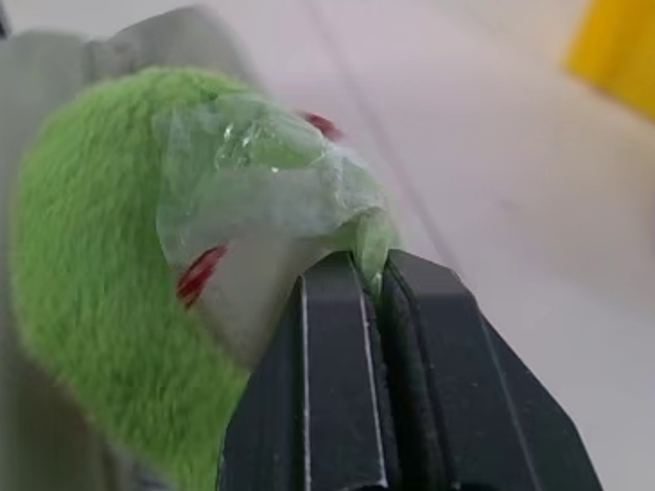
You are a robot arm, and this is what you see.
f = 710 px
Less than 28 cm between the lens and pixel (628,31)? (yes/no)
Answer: no
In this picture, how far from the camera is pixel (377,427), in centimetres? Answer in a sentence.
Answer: The camera is separated from pixel (377,427) by 6.2 cm.
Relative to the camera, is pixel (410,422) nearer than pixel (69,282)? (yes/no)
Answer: yes
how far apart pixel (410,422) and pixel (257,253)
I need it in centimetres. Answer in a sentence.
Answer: Between pixel (410,422) and pixel (257,253), the distance is 4.2 cm.
